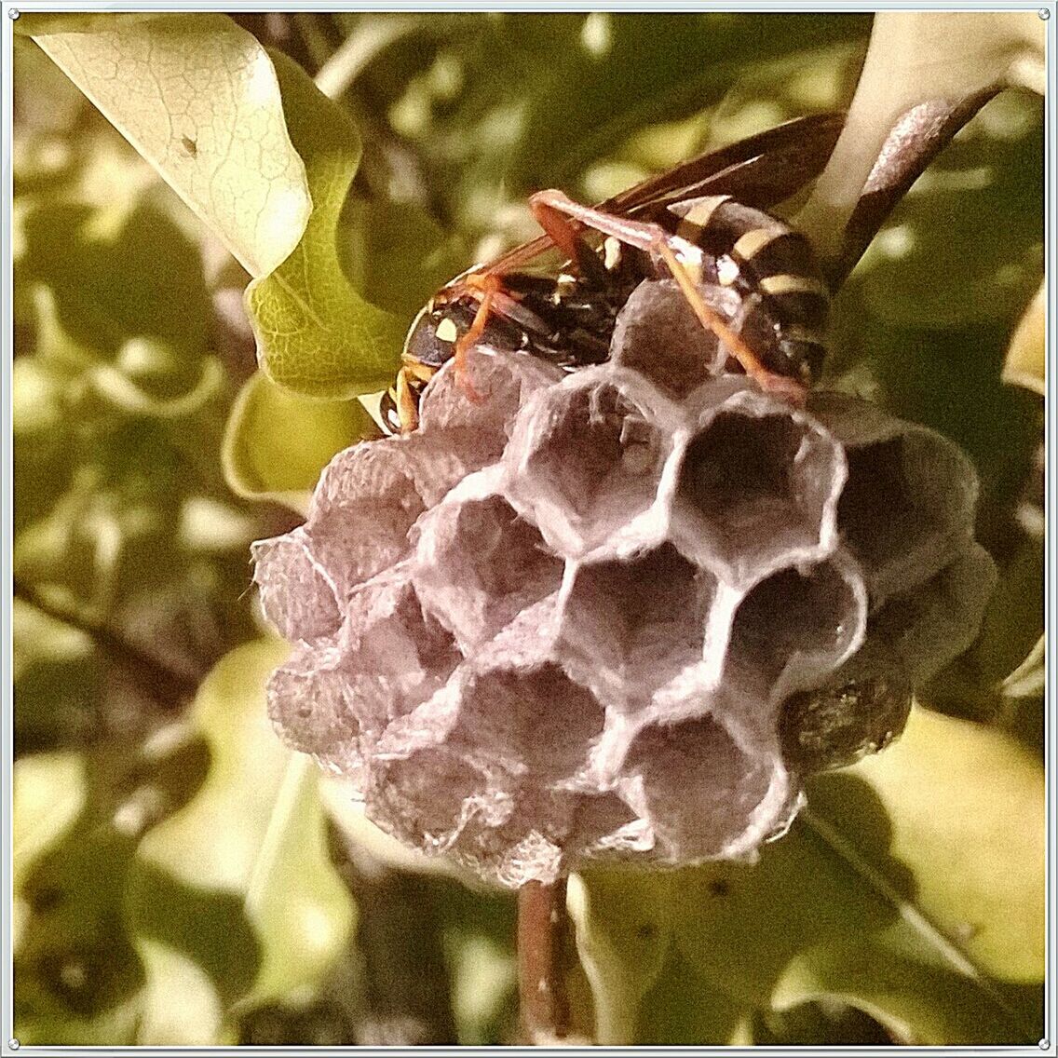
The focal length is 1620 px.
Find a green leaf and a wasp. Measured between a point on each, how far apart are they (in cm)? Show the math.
Green leaf: pixel (855, 905), depth ≈ 6.3 cm
Wasp: pixel (648, 247), depth ≈ 5.1 cm
Offset in the image plane ≈ 2.5 cm
Depth offset = 6.3 - 5.1 = 1.2 cm
Total distance = √(offset in the image plane² + depth offset²) = √(2.5² + 1.2²) = 2.8 cm
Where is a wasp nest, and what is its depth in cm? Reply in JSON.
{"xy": [619, 605], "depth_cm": 5.0}
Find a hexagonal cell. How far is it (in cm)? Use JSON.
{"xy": [588, 458], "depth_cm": 4.9}
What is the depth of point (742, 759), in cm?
5.0
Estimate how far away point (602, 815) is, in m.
0.053
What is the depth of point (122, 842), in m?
0.065
